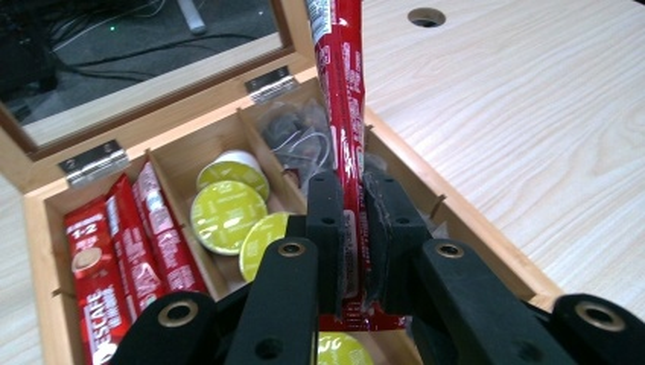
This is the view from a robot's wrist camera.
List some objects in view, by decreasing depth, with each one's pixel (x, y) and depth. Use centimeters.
- clear plastic bag: [298, 136]; 24.4 cm
- wooden box: [183, 131]; 23.6 cm

